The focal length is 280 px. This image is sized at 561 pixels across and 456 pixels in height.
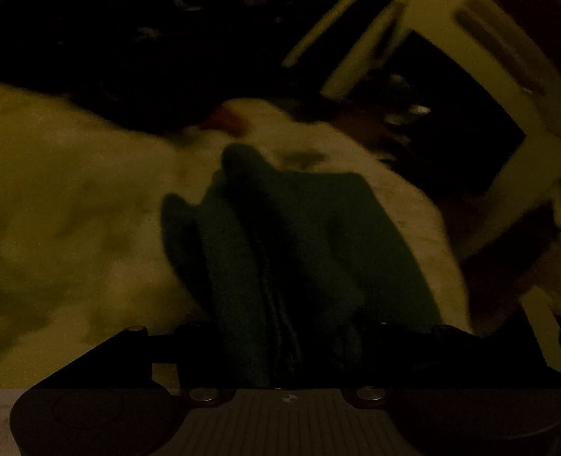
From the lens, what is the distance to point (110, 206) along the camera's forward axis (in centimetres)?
20.9

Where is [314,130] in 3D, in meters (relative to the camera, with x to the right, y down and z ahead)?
(0.097, -0.282, 0.785)

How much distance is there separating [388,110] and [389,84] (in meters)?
0.170

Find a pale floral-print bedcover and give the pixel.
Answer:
(67, 227)

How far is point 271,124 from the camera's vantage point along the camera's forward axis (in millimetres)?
652

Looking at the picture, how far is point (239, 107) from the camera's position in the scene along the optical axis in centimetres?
64.6

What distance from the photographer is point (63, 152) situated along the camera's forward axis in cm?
17.8

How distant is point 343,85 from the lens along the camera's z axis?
4.988 feet

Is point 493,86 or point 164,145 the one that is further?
point 493,86

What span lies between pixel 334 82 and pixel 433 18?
0.923m

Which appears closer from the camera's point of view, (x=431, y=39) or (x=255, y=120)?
(x=255, y=120)

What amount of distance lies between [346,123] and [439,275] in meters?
1.326

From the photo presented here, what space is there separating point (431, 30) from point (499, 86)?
2.157 feet

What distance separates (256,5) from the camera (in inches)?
53.83

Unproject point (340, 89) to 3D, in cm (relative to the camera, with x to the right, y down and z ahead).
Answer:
(35.9, -83.7, 154.0)

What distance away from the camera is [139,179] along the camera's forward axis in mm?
248

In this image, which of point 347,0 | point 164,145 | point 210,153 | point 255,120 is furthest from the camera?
point 347,0

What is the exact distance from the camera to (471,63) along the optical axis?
139.9 cm
